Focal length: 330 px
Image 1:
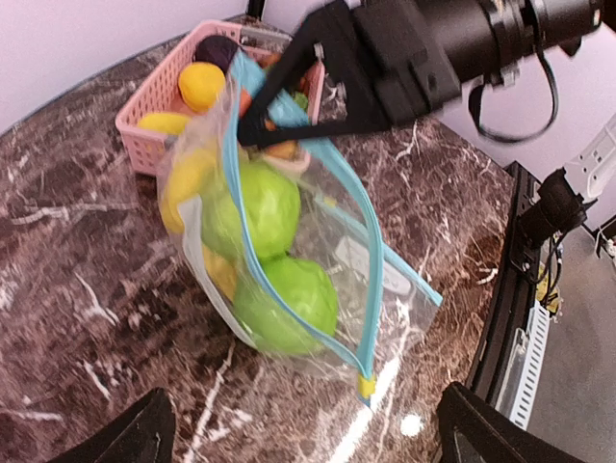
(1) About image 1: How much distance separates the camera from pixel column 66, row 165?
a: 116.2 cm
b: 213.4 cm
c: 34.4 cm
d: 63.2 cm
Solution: c
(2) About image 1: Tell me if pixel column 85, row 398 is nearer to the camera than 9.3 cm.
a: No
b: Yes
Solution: a
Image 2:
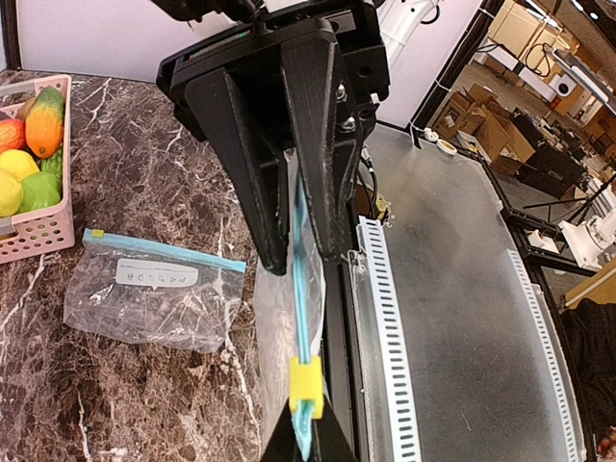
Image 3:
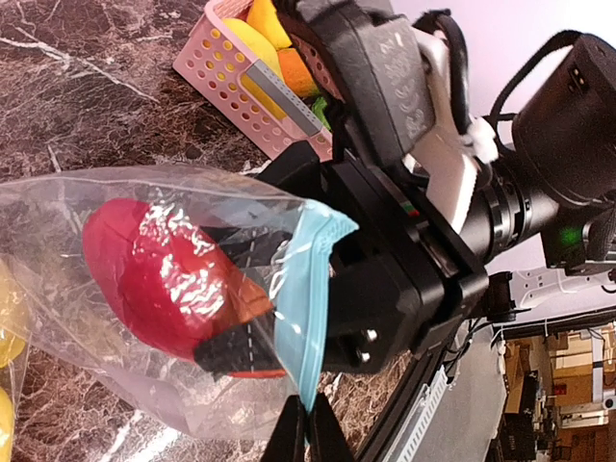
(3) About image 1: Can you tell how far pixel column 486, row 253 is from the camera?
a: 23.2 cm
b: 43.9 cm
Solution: b
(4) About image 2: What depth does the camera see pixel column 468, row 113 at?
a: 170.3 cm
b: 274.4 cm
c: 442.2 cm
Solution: b
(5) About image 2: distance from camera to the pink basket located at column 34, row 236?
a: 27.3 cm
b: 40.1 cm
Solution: a
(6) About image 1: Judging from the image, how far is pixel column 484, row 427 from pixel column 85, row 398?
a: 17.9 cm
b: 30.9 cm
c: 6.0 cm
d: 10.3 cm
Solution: b
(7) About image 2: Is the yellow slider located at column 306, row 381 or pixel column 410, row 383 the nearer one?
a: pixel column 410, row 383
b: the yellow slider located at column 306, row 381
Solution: b
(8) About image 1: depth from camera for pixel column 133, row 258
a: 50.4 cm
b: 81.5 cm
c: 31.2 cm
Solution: c
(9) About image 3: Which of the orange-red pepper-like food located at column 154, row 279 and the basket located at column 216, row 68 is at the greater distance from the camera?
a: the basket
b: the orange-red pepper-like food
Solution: a
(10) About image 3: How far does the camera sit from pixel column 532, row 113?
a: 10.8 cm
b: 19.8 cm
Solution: a
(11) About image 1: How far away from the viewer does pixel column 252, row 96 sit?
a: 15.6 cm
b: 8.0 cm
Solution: a
